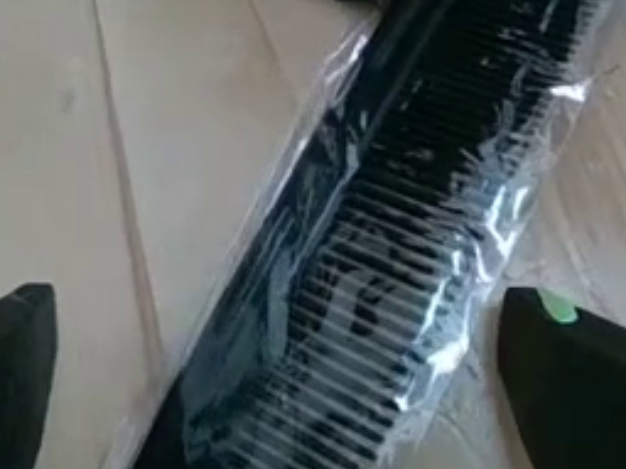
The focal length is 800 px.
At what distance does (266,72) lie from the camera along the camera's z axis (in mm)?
128

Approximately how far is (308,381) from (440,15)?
61 mm

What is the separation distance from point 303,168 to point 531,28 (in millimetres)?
41

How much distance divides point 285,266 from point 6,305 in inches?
1.64

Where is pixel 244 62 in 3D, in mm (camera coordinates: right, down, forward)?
(-11, -28, 129)

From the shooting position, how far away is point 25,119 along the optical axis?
12.8 centimetres

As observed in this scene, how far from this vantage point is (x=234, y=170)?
124mm

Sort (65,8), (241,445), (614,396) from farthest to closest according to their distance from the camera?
(65,8), (241,445), (614,396)

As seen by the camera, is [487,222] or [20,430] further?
[487,222]

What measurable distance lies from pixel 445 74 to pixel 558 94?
1.7 cm

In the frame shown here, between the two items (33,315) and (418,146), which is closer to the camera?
(33,315)

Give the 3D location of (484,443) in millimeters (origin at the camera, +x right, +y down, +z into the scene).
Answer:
(22, 28, 112)

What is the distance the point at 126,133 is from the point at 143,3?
0.079ft

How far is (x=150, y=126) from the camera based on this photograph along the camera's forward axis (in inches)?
4.98

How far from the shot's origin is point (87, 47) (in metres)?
0.131

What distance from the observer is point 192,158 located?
4.91 inches

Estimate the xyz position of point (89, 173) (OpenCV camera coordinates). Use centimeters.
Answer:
(-3.6, -1.0, 12.5)

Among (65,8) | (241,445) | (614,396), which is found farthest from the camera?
(65,8)

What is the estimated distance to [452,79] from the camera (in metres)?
0.125

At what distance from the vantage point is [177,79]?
0.422 feet

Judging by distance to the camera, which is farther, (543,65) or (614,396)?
(543,65)

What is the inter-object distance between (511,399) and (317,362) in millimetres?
26

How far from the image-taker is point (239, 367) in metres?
0.115
